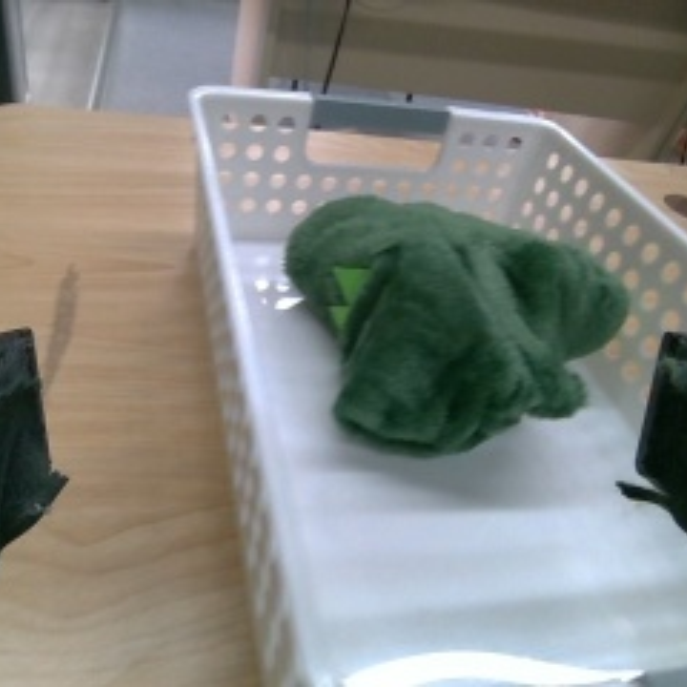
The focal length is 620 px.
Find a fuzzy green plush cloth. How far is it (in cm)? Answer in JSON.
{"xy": [462, 304], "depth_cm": 23.0}
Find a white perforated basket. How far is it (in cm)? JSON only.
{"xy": [439, 565], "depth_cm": 22.4}
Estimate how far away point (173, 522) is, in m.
0.222
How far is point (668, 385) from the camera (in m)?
0.085
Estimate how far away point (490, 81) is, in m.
1.560
